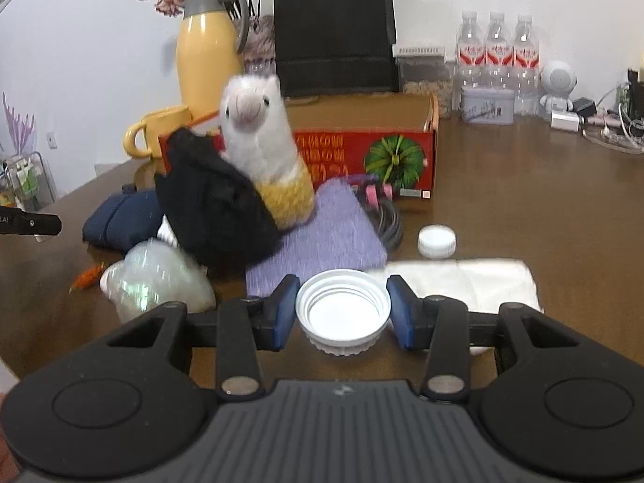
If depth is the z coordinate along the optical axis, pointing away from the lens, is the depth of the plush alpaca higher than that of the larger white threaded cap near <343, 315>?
Yes.
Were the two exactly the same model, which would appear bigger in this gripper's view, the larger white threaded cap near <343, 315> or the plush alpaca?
The larger white threaded cap.
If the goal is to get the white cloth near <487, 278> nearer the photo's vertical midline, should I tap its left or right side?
Right.
